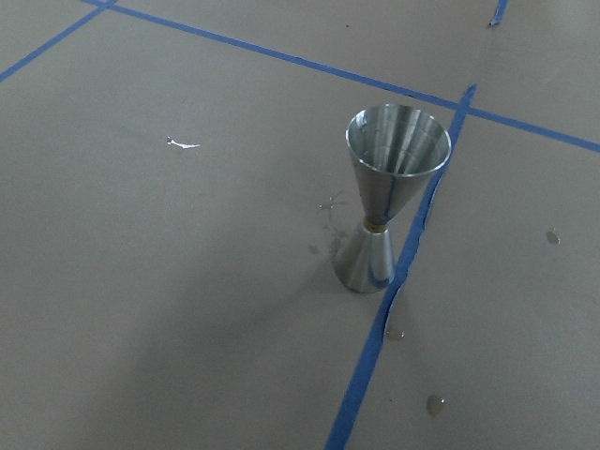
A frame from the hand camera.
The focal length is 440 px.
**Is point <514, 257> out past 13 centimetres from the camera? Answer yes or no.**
yes

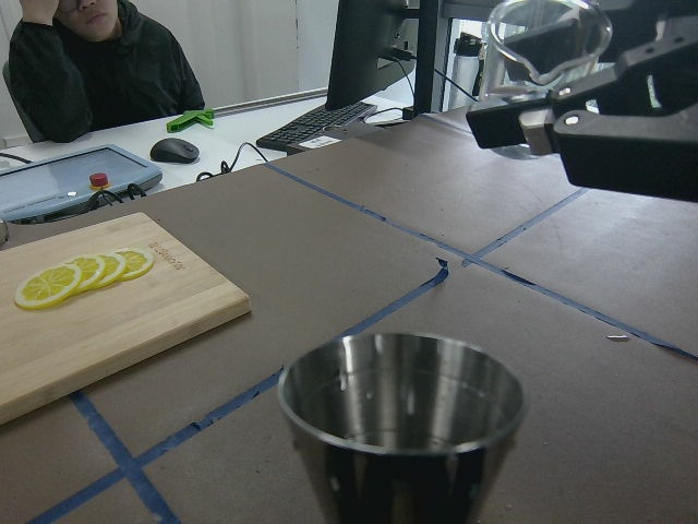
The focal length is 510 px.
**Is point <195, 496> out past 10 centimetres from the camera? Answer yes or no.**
yes

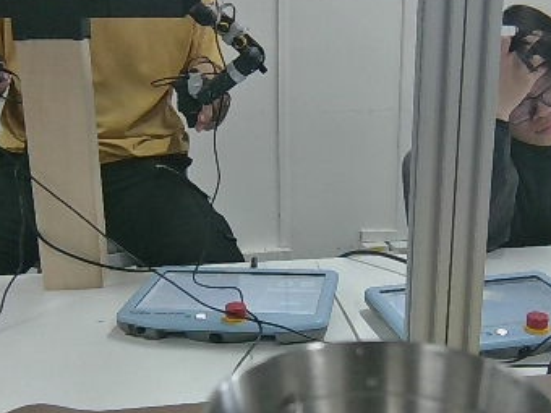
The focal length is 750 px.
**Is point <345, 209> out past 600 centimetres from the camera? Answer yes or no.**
no

